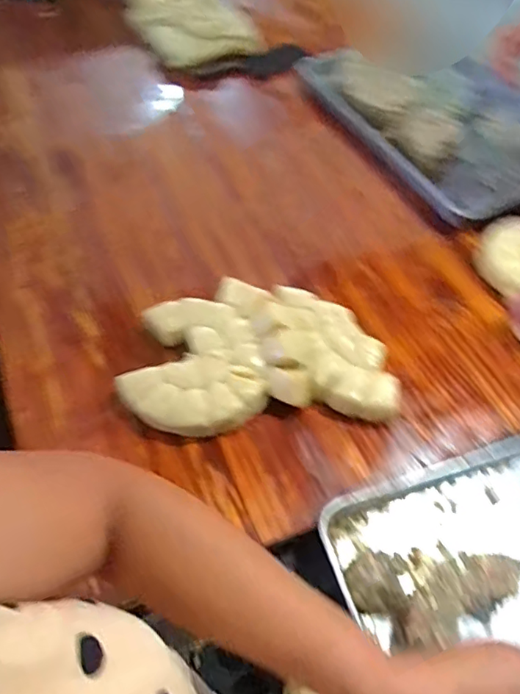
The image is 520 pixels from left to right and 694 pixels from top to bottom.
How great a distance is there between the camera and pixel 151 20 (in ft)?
4.27

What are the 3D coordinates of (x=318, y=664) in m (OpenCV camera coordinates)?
(0.034, 0.185, 0.313)

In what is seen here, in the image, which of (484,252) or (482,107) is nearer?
(484,252)

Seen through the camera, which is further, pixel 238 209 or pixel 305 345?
pixel 238 209

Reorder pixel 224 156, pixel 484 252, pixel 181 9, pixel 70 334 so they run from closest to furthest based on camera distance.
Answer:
pixel 70 334 → pixel 484 252 → pixel 224 156 → pixel 181 9

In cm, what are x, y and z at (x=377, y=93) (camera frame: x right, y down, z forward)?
(27.2, -58.4, 124.0)

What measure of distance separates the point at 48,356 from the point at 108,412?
0.14 m

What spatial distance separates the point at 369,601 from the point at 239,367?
0.33 meters

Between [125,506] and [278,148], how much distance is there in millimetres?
1044

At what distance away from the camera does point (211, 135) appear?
1179 millimetres

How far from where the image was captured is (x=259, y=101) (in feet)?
4.03

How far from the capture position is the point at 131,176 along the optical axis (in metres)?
1.09

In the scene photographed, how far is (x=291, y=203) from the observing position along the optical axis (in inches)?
37.81

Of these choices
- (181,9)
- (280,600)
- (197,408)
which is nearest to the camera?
(280,600)

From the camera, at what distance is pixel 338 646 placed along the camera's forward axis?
0.31 metres

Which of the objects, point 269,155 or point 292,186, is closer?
point 292,186

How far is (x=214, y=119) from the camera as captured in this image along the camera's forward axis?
118.9 centimetres

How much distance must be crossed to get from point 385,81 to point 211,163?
46.0cm

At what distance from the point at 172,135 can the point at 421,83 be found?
57.3 cm

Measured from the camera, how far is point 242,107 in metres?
1.20

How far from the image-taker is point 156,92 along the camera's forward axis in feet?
4.20

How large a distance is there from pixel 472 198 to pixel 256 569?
927 millimetres

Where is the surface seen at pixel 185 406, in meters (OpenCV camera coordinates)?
(-0.100, 0.079, 0.721)
